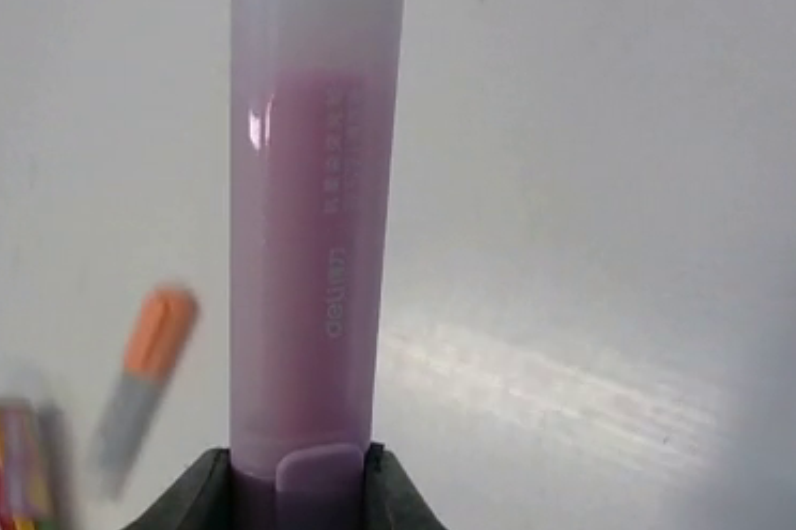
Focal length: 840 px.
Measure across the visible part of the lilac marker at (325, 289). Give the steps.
Actual size ≈ 2.1 cm
Opposite edges: (233, 284), (380, 293)
Size in the image = √((380 - 233)² + (293 - 284)²) = 147 px
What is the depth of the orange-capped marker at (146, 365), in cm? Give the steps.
Actual size ≈ 11.9 cm
Opposite edges: (96, 491), (178, 287)
Size in the image = √((178 - 96)² + (491 - 287)²) = 220 px
Depth = focal length · actual size / size in the image = 840 · 11.9 / 220 = 45.4 cm
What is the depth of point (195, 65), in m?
0.438
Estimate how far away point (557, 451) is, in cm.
30.9
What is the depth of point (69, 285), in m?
0.478
